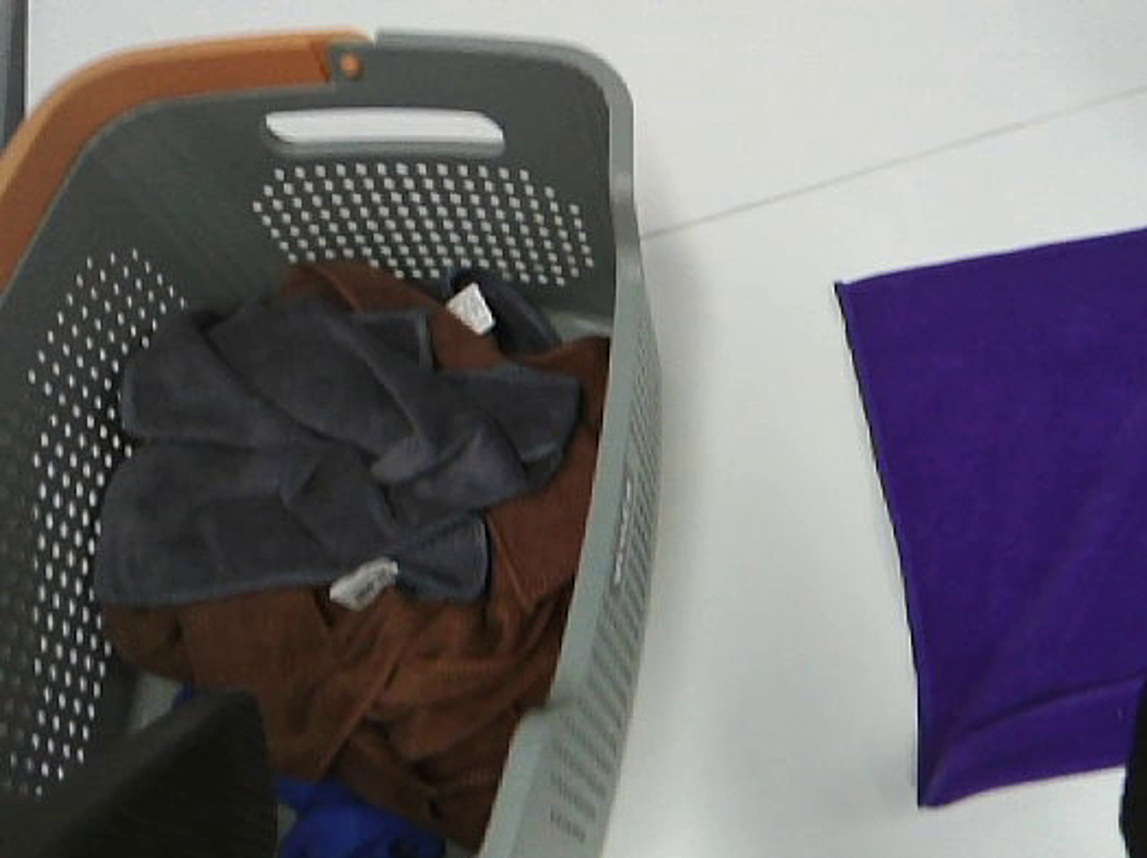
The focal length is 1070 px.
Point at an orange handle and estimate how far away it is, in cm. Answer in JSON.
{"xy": [114, 86], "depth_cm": 46.9}
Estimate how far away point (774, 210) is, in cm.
65.2
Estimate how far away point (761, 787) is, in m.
0.502
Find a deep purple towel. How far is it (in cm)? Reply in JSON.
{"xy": [1132, 431], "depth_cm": 55.9}
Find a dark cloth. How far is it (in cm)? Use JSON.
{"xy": [302, 453], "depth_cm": 51.2}
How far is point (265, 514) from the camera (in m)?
0.505
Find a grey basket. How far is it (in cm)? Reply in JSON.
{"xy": [182, 206], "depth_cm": 52.7}
